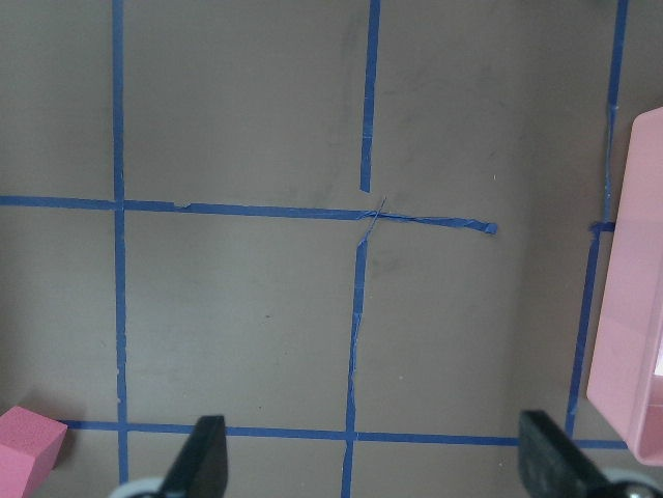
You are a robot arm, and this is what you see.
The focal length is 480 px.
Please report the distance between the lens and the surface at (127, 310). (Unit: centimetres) About 49.1 cm.
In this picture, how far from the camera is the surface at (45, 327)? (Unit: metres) About 0.493 m.
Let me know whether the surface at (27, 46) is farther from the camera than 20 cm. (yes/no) Yes.
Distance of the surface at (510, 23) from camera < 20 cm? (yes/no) No.
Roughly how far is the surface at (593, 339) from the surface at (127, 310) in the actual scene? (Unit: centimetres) About 47.9 cm.
